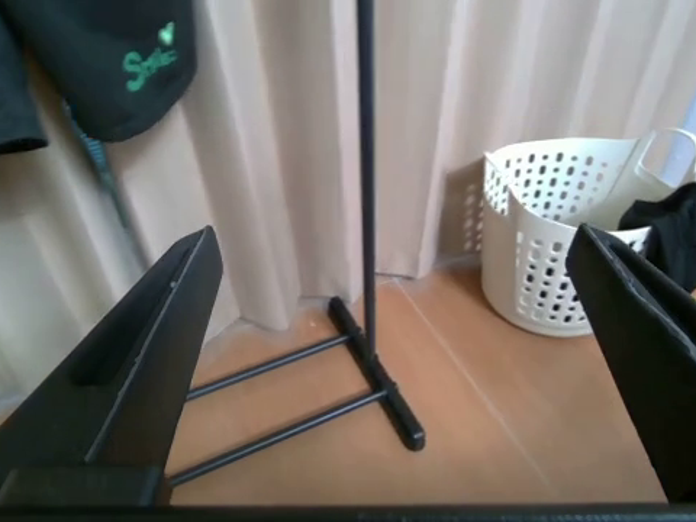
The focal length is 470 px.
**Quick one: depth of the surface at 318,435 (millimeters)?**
approx. 921 millimeters

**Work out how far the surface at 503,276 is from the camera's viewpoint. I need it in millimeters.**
approx. 1039 millimeters

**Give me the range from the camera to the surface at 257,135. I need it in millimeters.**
approx. 843 millimeters

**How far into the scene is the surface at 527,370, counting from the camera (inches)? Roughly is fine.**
approx. 40 inches

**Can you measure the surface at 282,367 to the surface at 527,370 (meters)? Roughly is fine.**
approx. 0.53 meters

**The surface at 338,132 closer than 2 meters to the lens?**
yes

